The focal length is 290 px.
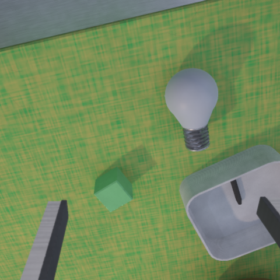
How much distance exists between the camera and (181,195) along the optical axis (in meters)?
0.35

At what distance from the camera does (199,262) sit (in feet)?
1.36

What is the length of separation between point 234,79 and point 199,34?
61 millimetres

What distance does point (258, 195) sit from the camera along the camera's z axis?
36.5 centimetres

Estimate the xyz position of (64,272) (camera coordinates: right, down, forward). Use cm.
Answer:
(-10.8, 19.1, 40.7)

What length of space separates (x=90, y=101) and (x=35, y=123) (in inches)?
2.59

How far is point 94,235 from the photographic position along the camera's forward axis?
38.0cm

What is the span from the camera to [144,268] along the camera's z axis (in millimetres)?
413

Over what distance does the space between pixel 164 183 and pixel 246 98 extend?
13.5 cm

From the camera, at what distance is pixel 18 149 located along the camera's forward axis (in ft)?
1.04

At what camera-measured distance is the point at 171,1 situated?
1038mm

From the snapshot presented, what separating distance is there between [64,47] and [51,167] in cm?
13.8

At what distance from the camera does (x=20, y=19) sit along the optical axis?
3.361 ft

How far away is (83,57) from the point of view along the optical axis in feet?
0.92

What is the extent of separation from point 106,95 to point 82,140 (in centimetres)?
5.9

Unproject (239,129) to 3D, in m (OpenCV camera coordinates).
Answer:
(0.111, -0.011, 0.327)

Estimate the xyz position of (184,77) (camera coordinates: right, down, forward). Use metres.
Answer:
(0.040, -0.056, 0.259)
